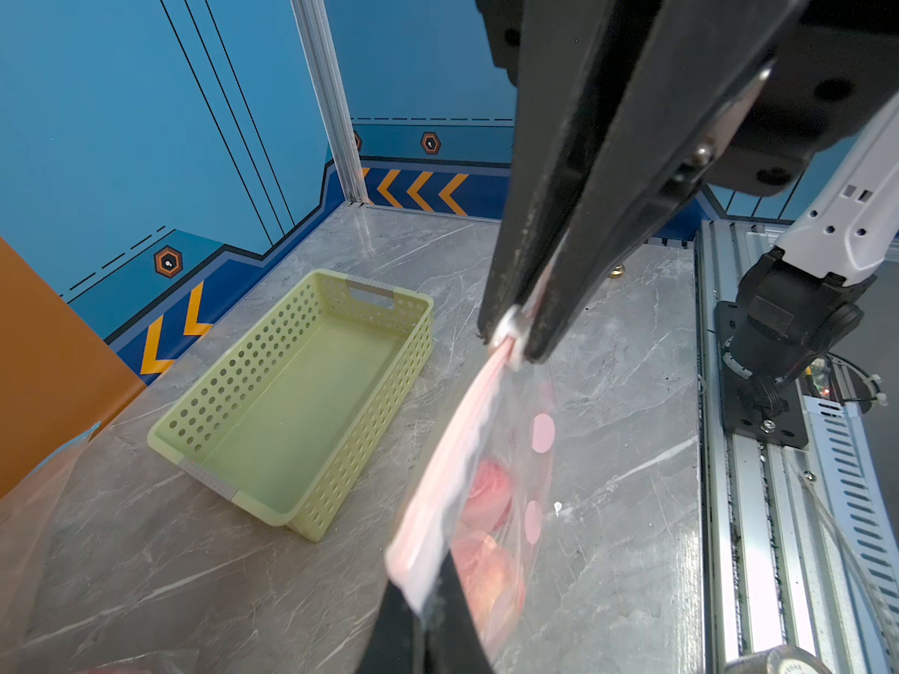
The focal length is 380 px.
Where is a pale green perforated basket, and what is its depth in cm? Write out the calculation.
Position in the image: (278, 424)
Endpoints: (227, 498), (358, 278)
Span in pixels = √((358 - 227)² + (498 - 278)²) = 256 px
Physical span ≈ 30.1 cm
Depth = focal length × physical span / span in pixels = 380 × 30.1 / 256 = 44.7 cm
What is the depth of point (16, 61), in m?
0.406
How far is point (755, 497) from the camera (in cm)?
36.5
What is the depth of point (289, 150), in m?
0.760
